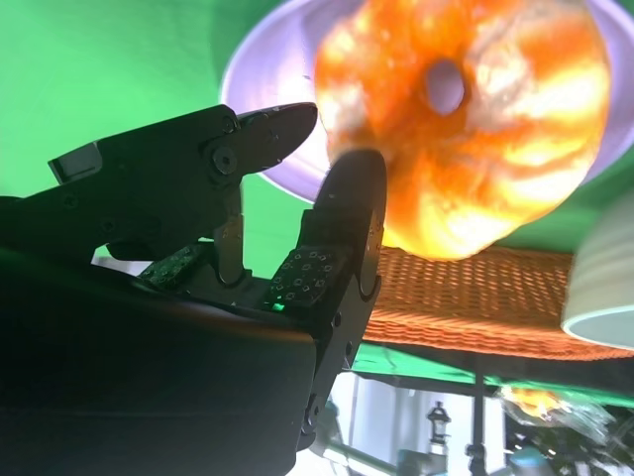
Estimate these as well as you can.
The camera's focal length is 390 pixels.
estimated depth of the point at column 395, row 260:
37.4 centimetres
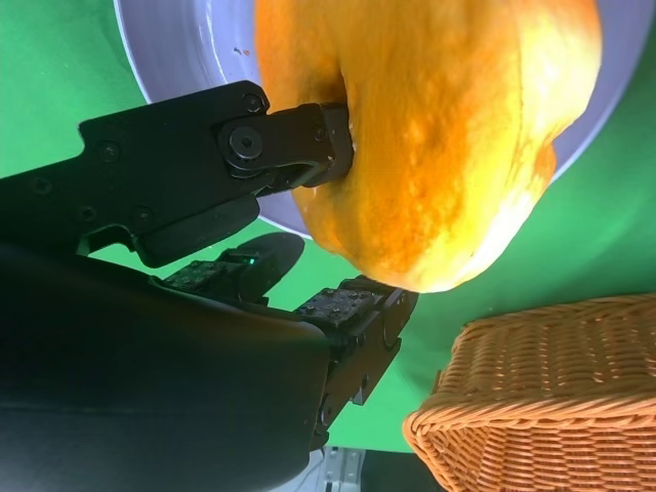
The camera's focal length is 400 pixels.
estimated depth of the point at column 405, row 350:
32.6 centimetres
